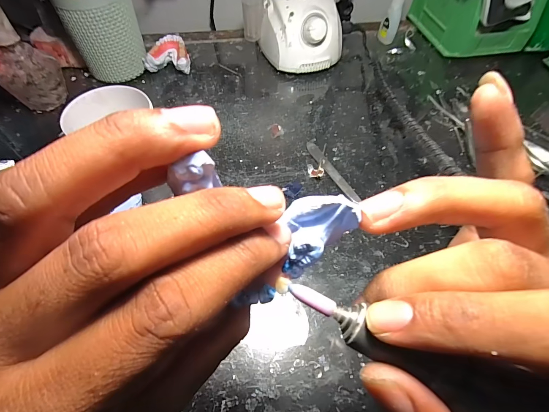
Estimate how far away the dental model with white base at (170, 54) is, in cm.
42.8
